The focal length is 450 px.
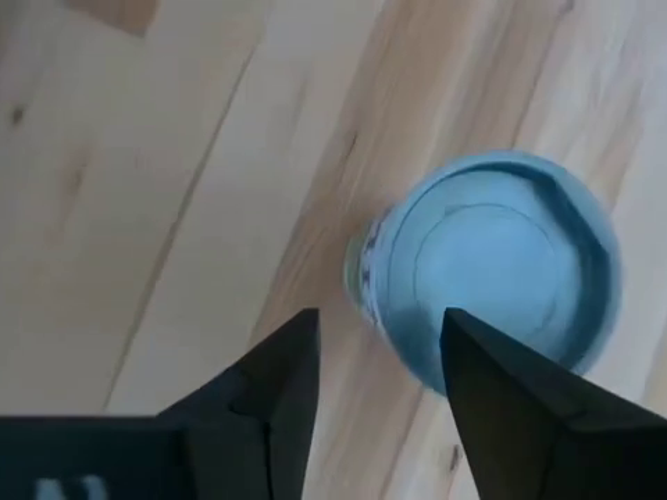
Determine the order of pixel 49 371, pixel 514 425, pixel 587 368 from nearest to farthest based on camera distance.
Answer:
pixel 514 425, pixel 587 368, pixel 49 371

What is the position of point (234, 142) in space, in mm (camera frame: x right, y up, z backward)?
(-42, 46, -193)

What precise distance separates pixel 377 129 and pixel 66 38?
0.136 metres

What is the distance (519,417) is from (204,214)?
0.503 ft

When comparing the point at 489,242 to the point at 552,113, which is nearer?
the point at 489,242

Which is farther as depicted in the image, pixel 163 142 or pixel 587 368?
pixel 163 142

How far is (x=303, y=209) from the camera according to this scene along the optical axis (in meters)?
0.195

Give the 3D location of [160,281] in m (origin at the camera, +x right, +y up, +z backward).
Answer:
(-0.072, -0.013, -0.189)

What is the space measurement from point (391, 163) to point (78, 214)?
134 millimetres

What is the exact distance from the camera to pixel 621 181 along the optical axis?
0.206 meters

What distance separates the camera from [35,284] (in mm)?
186

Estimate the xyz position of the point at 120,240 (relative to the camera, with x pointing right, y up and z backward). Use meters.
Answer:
(-0.089, 0.004, -0.189)

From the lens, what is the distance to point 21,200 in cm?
18.6

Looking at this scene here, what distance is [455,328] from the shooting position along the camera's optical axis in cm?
9.6

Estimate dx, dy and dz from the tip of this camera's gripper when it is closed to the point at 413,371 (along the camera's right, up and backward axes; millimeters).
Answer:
(9, -11, -5)

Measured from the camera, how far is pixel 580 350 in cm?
11.6

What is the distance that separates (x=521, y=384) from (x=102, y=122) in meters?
0.189

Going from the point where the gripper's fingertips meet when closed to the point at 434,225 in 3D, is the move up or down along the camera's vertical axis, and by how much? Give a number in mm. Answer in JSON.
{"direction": "up", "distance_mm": 26}

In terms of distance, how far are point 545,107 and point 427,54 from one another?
0.059m

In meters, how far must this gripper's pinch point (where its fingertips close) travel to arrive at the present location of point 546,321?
0.047

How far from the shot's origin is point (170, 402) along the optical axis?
189 mm

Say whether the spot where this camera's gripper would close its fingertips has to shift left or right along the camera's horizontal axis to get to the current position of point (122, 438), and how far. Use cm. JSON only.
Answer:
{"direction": "left", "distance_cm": 2.8}

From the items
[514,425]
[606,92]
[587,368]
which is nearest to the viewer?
[514,425]

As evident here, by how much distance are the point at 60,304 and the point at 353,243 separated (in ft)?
0.407

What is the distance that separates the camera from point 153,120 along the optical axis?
0.626ft

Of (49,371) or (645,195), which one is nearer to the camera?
(49,371)

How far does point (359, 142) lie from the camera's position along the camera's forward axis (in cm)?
19.7
